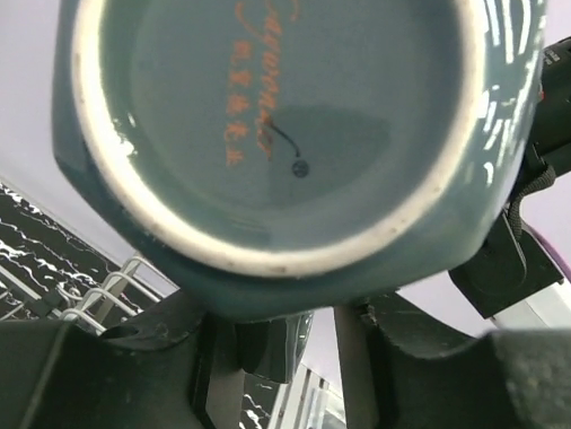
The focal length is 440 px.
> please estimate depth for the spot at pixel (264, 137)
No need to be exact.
about 6 centimetres
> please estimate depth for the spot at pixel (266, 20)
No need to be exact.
about 6 centimetres
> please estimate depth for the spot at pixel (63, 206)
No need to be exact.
about 74 centimetres
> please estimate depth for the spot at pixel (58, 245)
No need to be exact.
about 68 centimetres
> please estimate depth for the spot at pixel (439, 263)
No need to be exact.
about 6 centimetres
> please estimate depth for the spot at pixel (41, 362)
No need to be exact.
about 3 centimetres
